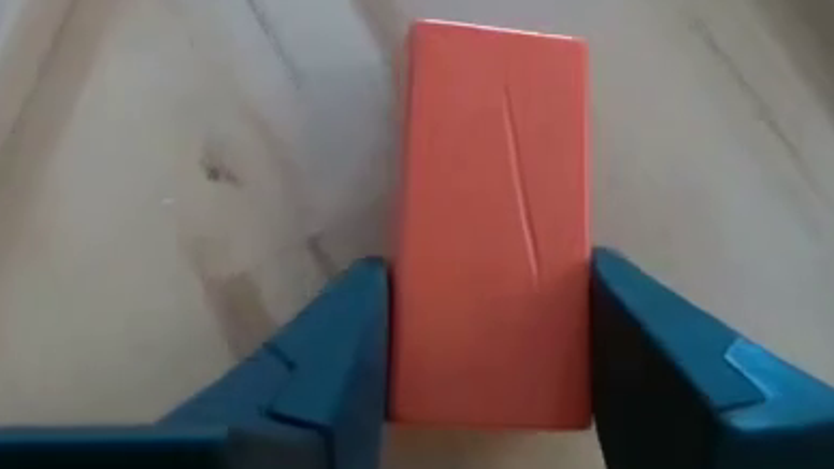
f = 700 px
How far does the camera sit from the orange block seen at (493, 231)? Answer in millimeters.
97 mm

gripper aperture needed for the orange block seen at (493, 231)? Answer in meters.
0.027 m

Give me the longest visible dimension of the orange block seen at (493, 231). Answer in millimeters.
56 mm

